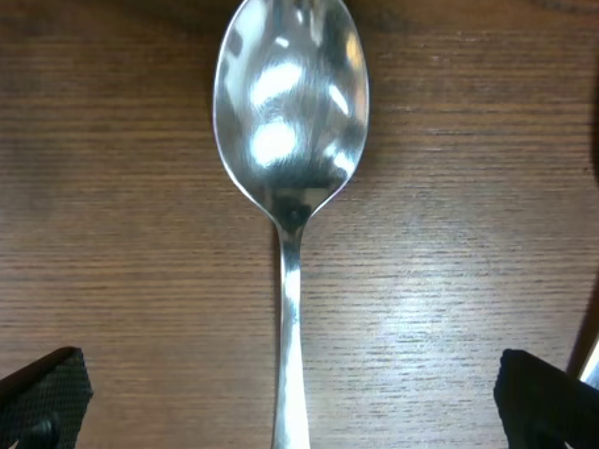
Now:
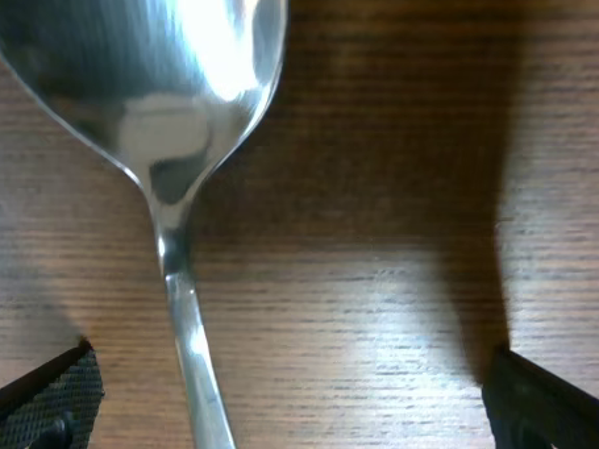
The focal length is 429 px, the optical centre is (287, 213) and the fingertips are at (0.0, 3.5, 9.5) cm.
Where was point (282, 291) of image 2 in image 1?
[344, 285]
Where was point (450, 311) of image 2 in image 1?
[445, 296]
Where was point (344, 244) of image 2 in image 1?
[381, 254]
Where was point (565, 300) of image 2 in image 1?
[510, 289]
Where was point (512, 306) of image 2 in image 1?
[481, 293]
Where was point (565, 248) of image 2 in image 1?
[507, 255]
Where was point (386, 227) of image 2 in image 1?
[406, 244]
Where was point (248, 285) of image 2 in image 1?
[323, 281]
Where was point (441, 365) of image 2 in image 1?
[440, 334]
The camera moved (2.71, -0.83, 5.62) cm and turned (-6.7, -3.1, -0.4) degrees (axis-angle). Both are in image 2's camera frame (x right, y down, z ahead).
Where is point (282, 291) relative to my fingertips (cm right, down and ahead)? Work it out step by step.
Same point in image 1: (344, 285)
Lens distortion: small
Corrected for the turn = (344, 285) rotated by (6.7, 3.1, 0.4) degrees = (367, 235)
Parallax in x = 367 - 282 = 85 px
Pixels from centre = 367 - 287 = 80 px
Depth = (focal length * move right - pixels from centre * move ahead) / parallax = (429 * 2.71 - 80 * 5.62) / 85 = (1162.59 - 449.6) / 85 = 712.99 / 85 = 8.4 cm
Right of the camera = (x - centre x) * depth / focal length = (282 - 287) * 8.4 / 429 = -0.1 cm
Down from the camera = (y - centre y) * depth / focal length = (291 - 213) * 8.4 / 429 = 1.5 cm
Offset = (right, down, depth) - fingertips = (-0.1, 1.5, 8.4) - (0.0, 3.5, 9.5) = (-0.1, -2.0, -1.1) cm
Between the fingers? no
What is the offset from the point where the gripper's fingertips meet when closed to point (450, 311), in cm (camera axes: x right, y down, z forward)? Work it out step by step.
Same point in image 1: (445, 296)
Lens distortion: small
Corrected for the turn = (445, 296) rotated by (6.7, 3.1, 0.4) degrees = (469, 247)
Parallax in y = 247 - 311 = -64 px
Pixels from centre = 247 - 213 = 34 px
Depth = (focal length * move down - pixels from centre * move ahead) / parallax = (429 * (-0.83) - 34 * 5.62) / (-64) = (-356.07 - 191.08) / (-64) = -547.15 / (-64) = 8.5 cm
Right of the camera = (x - centre x) * depth / focal length = (450 - 287) * 8.5 / 429 = 3.2 cm
Down from the camera = (y - centre y) * depth / focal length = (311 - 213) * 8.5 / 429 = 1.9 cm
Offset = (right, down, depth) - fingertips = (3.2, 1.9, 8.5) - (0.0, 3.5, 9.5) = (3.2, -1.6, -1.0) cm
Between the fingers? maybe
